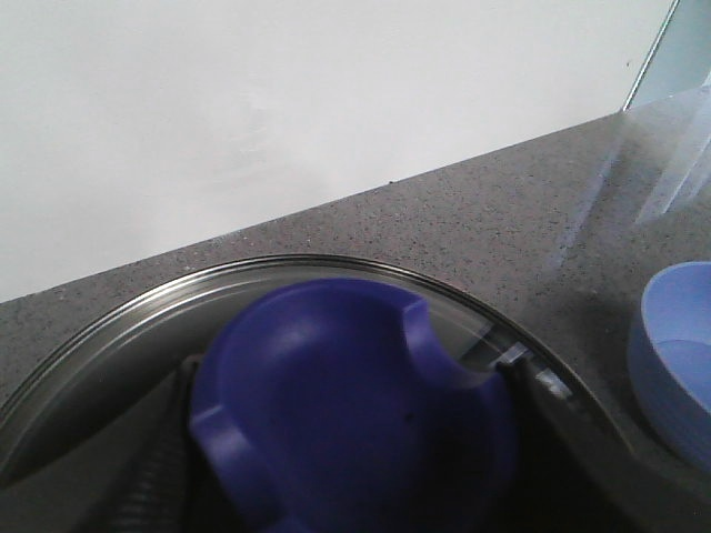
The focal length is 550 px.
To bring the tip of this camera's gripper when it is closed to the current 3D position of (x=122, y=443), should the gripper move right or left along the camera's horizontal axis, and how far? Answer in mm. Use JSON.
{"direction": "left", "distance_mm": 33}

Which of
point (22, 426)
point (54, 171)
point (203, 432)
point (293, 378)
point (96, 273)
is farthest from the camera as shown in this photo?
point (96, 273)

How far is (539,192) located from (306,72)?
265 millimetres

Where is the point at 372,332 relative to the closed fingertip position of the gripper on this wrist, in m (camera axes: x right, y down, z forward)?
(0.004, -0.015, -0.006)

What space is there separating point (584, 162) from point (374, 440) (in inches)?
21.25

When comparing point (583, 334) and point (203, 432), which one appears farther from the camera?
point (583, 334)

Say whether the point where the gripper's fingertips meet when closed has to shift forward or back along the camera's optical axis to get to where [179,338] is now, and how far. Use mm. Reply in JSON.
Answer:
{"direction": "forward", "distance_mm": 63}

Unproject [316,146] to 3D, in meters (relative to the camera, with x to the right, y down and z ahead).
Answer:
(-0.031, -0.075, 0.418)

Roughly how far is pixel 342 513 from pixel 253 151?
321 mm

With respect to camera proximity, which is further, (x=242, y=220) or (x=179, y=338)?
(x=242, y=220)

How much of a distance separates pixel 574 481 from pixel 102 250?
1.134 ft

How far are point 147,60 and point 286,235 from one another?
16.9 cm

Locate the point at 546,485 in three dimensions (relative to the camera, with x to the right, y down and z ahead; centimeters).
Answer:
(3.0, 3.8, 8.7)

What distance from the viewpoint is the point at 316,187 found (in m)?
0.447

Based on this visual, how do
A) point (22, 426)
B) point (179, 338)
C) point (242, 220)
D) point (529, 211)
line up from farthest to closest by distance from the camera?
1. point (529, 211)
2. point (242, 220)
3. point (179, 338)
4. point (22, 426)

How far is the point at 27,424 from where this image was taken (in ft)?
0.486

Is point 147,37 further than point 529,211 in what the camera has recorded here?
No

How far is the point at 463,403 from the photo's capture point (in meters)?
0.100

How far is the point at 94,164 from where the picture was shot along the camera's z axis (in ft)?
1.051

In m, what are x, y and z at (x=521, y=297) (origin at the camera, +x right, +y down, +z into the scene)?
(0.124, 0.039, 0.411)

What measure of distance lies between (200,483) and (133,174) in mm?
276

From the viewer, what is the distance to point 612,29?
22.08 inches

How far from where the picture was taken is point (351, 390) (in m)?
0.107

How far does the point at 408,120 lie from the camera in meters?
0.463

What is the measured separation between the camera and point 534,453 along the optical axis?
0.298 ft

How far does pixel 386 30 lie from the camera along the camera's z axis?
0.390 meters

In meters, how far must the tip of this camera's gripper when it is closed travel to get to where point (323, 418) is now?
0.015
